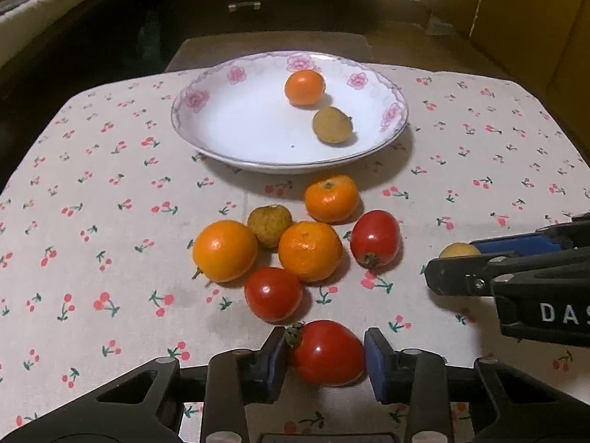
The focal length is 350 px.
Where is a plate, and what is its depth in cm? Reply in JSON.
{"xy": [235, 112], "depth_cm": 27.4}
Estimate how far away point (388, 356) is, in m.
0.11
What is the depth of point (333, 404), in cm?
15.8
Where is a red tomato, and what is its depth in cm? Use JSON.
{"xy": [325, 353], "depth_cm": 13.7}
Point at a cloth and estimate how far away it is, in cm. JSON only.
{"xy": [79, 284], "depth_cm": 17.6}
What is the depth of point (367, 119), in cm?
27.6
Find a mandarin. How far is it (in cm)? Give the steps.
Position in the image: (310, 250)
Edges: (285, 231), (336, 268)
Apparent span = √((336 - 285)² + (268 - 231)²) = 63 px
Physical span ≈ 3.4 cm
Depth = focal length × physical span / apparent span = 350 × 3.4 / 63 = 18.9 cm
